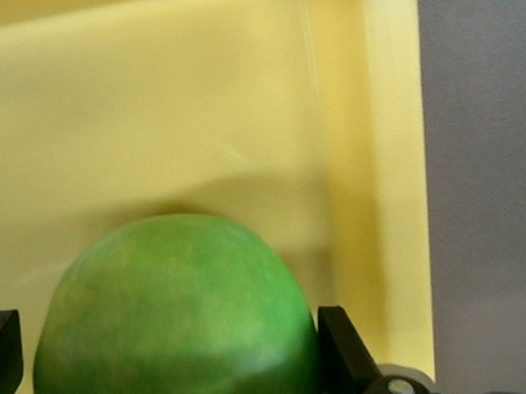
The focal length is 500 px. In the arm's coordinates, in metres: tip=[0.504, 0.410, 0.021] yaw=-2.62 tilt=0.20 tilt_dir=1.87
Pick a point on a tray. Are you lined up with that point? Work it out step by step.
Tray: at (8, 92)
Where the gripper would land: (175, 281)
Error right in the picture ≈ -0.051 m
Error up in the picture ≈ 0.072 m
Picture right, in the arm's axes = (cos(yaw), sin(yaw)) = (cos(-2.62), sin(-2.62)) = (-0.867, -0.498)
Picture up, in the arm's axes = (-sin(yaw), cos(yaw)) = (0.498, -0.867)
Move = error right × picture right + error up × picture up = -0.051 × (-0.867, -0.498) + 0.072 × (0.498, -0.867) = (0.080, -0.037) m
Goal = tip + move = (0.504, 0.410) + (0.080, -0.037) = (0.584, 0.373) m
Distance to move = √(0.080² + (-0.037)²) = 0.088 m
Lined up (within 0.02 m)? 0.088 ≥ 0.02, so no
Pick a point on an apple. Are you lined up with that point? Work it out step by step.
Apple: at (178, 340)
Where the gripper would land: (175, 281)
Error right in the picture ≈ 0.007 m
Error up in the picture ≈ 0.026 m (measured in the arm's xy plane; from this camera angle, the point appears below the landing spot)
Picture right, in the arm's axes = (cos(yaw), sin(yaw)) = (cos(-2.62), sin(-2.62)) = (-0.867, -0.498)
Picture up, in the arm's axes = (-sin(yaw), cos(yaw)) = (0.498, -0.867)
Move = error right × picture right + error up × picture up = 0.007 × (-0.867, -0.498) + 0.026 × (0.498, -0.867) = (0.007, -0.026) m
Goal = tip + move = (0.504, 0.410) + (0.007, -0.026) = (0.511, 0.384) m
Distance to move = √(0.007² + (-0.026)²) = 0.027 m
Lined up (within 0.02 m)? 0.027 ≥ 0.02, so no
